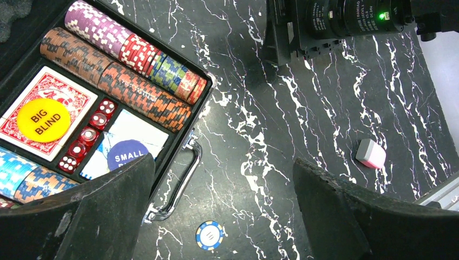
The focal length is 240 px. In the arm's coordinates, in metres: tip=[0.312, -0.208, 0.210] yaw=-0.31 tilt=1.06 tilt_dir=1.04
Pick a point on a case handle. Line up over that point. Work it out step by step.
Case handle: at (157, 215)
Going straight down, the gripper lands at: (173, 162)
Gap right in the picture: about -0.022 m
Gap up in the picture: about -0.065 m
Picture right, in the arm's axes = (cos(yaw), sin(yaw)) = (cos(-0.31), sin(-0.31)) = (0.952, -0.305)
Picture up, in the arm's axes = (-sin(yaw), cos(yaw)) = (0.305, 0.952)
Move = gap right * picture right + gap up * picture up = -0.022 * (0.952, -0.305) + (-0.065) * (0.305, 0.952) = (-0.041, -0.055) m
New position = tip + move = (0.312, -0.208) + (-0.041, -0.055) = (0.271, -0.263) m
Length of the move = sqrt((-0.041)^2 + (-0.055)^2) = 0.069 m
Lined up before the move (within 0.02 m)? 0.069 >= 0.02, so no
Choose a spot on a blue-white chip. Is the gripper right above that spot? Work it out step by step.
Blue-white chip: at (209, 232)
Going straight down, the gripper lands at: (173, 162)
Gap right in the picture: about 0.053 m
Gap up in the picture: about -0.100 m
Picture right, in the arm's axes = (cos(yaw), sin(yaw)) = (cos(-0.31), sin(-0.31)) = (0.952, -0.305)
Picture up, in the arm's axes = (-sin(yaw), cos(yaw)) = (0.305, 0.952)
Move = gap right * picture right + gap up * picture up = 0.053 * (0.952, -0.305) + (-0.100) * (0.305, 0.952) = (0.020, -0.111) m
New position = tip + move = (0.312, -0.208) + (0.020, -0.111) = (0.332, -0.319) m
Length of the move = sqrt(0.020^2 + (-0.111)^2) = 0.113 m
Lined up (within 0.02 m)? 0.113 >= 0.02, so no
